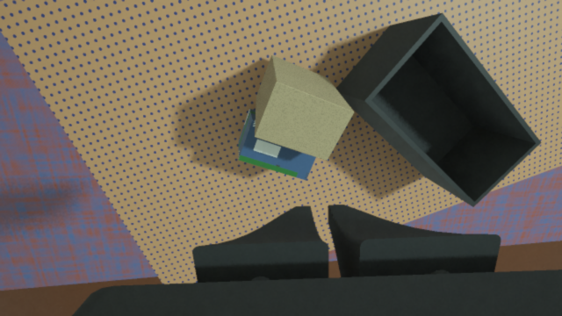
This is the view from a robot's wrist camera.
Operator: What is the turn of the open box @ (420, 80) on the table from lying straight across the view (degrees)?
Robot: 40
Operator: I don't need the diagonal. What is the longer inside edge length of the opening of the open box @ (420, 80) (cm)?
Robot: 16.7
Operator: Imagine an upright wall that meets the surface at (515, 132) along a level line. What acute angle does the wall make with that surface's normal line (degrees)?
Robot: 90
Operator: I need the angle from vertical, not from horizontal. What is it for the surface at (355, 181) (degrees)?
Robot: 90
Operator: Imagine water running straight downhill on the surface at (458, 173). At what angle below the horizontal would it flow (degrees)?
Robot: 90
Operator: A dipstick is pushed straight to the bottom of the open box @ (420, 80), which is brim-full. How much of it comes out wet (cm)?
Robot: 7.9
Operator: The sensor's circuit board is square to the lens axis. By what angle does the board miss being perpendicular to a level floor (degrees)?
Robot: 69
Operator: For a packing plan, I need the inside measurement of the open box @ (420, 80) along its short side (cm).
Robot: 8.2
